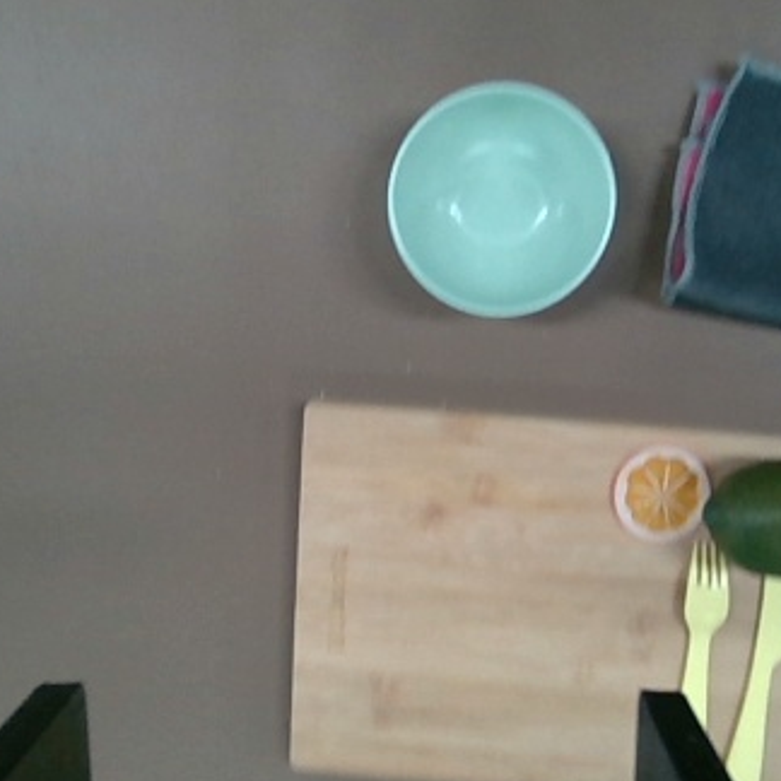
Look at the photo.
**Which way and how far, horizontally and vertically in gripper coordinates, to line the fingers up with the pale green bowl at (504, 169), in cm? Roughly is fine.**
Move 5 cm to the right and 13 cm up.

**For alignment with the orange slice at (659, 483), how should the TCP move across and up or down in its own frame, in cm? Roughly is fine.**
The alignment correction needed for the orange slice at (659, 483) in gripper coordinates is 15 cm to the right and 5 cm down.

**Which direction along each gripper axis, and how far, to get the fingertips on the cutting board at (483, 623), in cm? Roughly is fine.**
Measured from the fingertips in the gripper's own frame, the cutting board at (483, 623) lies 5 cm to the right, 14 cm down and 39 cm forward.

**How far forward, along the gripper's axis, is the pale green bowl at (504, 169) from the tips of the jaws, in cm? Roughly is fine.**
Roughly 38 cm ahead of the tips.

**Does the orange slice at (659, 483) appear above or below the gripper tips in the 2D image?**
The orange slice at (659, 483) appears above the gripper tips in the 2D image.

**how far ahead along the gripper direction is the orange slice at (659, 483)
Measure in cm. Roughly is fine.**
Approximately 38 cm.

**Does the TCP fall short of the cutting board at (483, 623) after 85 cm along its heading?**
no

